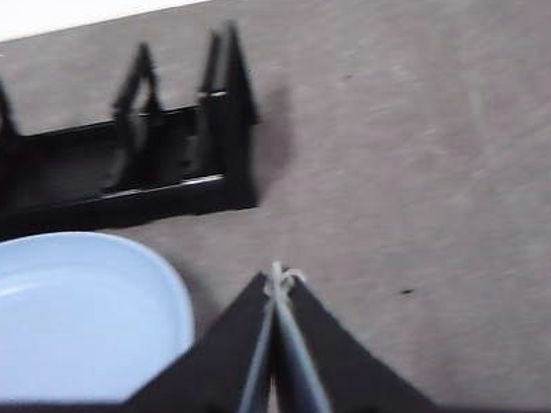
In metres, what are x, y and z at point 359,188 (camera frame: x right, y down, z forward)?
(0.049, -0.011, 0.364)

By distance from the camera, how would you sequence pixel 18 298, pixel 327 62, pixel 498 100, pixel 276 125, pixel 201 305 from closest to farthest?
pixel 201 305, pixel 18 298, pixel 498 100, pixel 276 125, pixel 327 62

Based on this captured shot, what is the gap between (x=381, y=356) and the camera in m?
0.27

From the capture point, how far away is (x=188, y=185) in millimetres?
368

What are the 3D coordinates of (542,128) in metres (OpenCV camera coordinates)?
(0.162, -0.048, 0.373)

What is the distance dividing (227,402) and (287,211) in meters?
0.28

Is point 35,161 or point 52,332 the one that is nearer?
point 52,332

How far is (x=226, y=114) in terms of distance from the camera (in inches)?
13.27

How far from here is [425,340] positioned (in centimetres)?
26.7

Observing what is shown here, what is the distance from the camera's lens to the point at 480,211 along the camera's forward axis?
0.33 m

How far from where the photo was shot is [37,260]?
35.2 cm

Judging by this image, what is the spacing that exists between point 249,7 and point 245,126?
285 millimetres

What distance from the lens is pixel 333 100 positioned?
1.503 ft

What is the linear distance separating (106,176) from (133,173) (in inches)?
1.64

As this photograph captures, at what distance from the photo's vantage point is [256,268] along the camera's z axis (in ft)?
1.07

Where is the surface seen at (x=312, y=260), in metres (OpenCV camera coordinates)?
(0.019, 0.028, 0.322)

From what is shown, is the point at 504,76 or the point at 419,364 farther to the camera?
the point at 504,76

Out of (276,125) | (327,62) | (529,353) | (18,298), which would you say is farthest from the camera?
(327,62)

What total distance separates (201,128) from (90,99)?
0.18 meters

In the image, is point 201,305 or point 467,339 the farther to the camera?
point 201,305

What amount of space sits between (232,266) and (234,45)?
15.6 centimetres

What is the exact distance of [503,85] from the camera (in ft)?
1.39

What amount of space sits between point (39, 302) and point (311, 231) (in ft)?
0.50
